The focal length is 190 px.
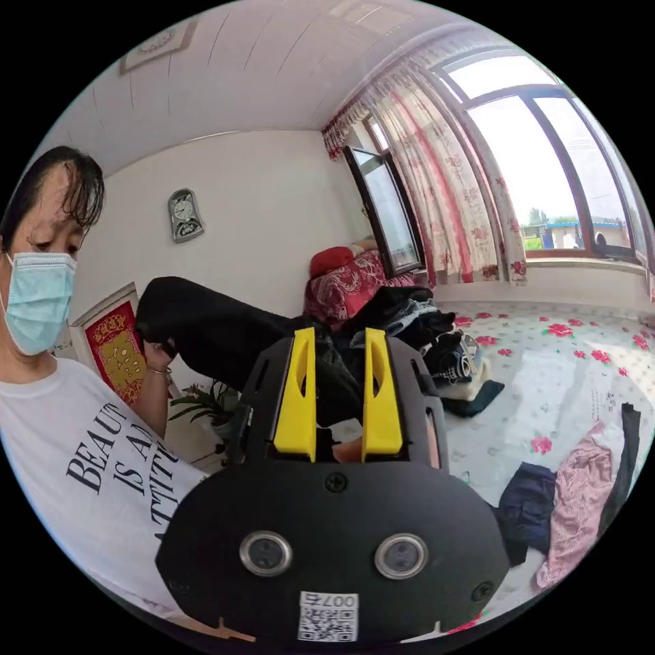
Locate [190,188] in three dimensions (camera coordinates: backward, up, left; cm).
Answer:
(-135.3, 154.3, 146.0)

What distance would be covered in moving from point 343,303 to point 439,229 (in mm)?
1348

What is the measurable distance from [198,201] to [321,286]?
162.7cm

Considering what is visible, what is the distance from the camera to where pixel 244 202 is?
65.24 inches

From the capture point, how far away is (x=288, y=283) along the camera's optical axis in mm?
2030

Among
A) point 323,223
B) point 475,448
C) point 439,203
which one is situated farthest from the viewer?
point 323,223

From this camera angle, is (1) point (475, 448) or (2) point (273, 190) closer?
(1) point (475, 448)

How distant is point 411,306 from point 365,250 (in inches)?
62.13

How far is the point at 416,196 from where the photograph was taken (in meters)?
1.701

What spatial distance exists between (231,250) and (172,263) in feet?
2.037

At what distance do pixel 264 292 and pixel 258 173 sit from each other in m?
1.424

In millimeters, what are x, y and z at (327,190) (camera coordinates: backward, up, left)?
(-2049, 1850, 0)

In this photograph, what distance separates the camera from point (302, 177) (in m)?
1.878

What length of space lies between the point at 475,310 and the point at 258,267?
227.8cm

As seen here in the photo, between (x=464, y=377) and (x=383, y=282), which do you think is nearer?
(x=464, y=377)

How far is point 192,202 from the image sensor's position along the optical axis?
1403 mm

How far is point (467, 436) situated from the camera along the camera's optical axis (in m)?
0.562

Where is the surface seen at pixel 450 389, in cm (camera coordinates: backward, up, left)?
(-70.8, -23.8, -53.1)

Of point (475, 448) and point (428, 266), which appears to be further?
point (428, 266)

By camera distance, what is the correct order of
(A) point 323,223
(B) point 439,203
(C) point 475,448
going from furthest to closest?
(A) point 323,223 → (B) point 439,203 → (C) point 475,448

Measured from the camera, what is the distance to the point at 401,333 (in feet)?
2.404

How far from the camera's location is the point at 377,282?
1.917 meters

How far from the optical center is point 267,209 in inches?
70.10
